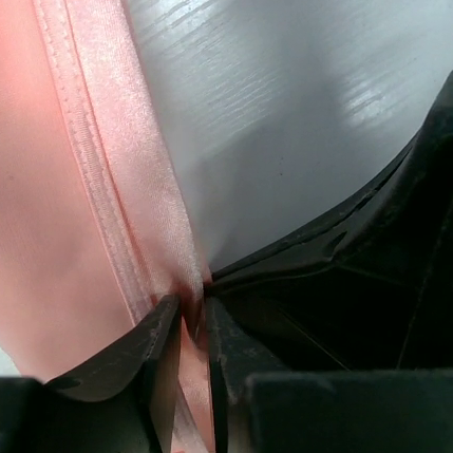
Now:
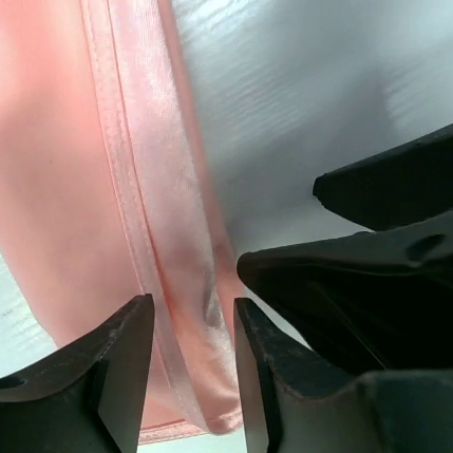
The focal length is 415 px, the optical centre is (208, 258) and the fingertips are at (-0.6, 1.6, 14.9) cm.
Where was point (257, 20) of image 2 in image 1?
[223, 16]
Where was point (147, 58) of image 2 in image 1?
[110, 53]
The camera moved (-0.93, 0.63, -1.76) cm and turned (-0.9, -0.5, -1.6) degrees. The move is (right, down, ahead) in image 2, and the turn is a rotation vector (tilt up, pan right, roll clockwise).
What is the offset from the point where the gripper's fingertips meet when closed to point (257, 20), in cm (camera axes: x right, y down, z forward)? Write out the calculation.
Same point in image 1: (223, 16)
Lens distortion: small
With the camera's turn undone = (223, 16) rotated by (0.9, 0.5, 1.6) degrees = (234, 8)
Parallax in x = 234 - 257 = -23 px
Pixels from centre = 234 - 208 = 26 px
Depth = (focal length · move right - pixels from centre · move ahead) / parallax = (415 · (-0.93) - 26 · (-1.76)) / (-23) = (-385.95 - (-45.76)) / (-23) = -340.19 / (-23) = 14.8 cm
Right of the camera = (x - centre x) · depth / focal length = (257 - 208) · 14.8 / 415 = 1.7 cm
Down from the camera = (y - centre y) · depth / focal length = (20 - 258) · 14.8 / 415 = -8.5 cm
From the fingertips = (right, down, depth) - fingertips = (1.7, -8.5, 14.8) - (-0.6, 1.6, 14.9) = (2.3, -10.1, -0.1) cm
Between the fingers? no
